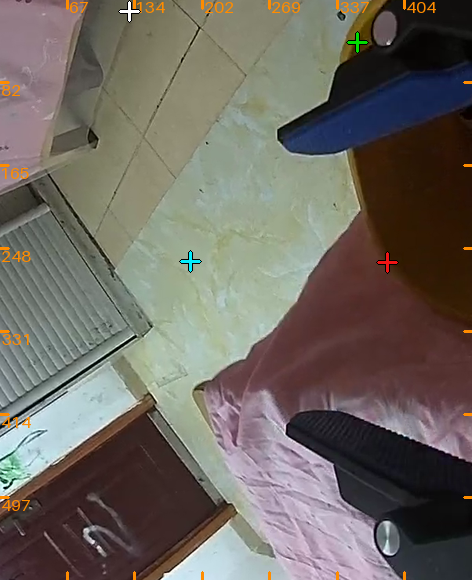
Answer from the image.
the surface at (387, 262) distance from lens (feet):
1.0
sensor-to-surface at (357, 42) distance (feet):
0.8
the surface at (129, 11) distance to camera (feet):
4.0
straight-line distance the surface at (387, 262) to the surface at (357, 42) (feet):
0.5
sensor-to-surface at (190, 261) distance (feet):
5.6
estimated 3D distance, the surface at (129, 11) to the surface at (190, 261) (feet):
2.9
